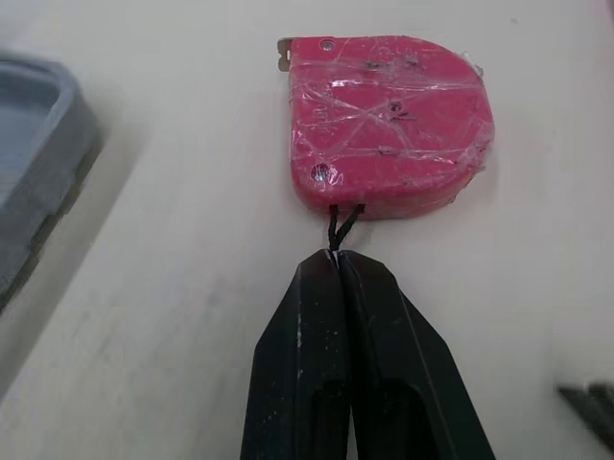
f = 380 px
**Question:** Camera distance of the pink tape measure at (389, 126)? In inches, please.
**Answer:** 4.1 inches

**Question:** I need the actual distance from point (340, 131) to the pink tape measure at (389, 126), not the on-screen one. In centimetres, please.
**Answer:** 1.4 centimetres

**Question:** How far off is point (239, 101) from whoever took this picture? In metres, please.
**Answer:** 0.130 metres

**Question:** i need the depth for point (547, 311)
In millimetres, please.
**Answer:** 95 millimetres

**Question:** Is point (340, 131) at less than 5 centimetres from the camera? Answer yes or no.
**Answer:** No

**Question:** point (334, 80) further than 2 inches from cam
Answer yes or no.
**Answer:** Yes

